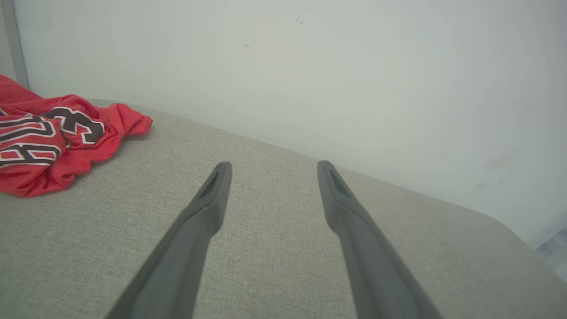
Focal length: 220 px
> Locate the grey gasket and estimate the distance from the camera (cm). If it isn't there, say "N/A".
N/A
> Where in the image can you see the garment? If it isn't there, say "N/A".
(48,141)
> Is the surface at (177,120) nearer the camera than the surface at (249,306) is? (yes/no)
No
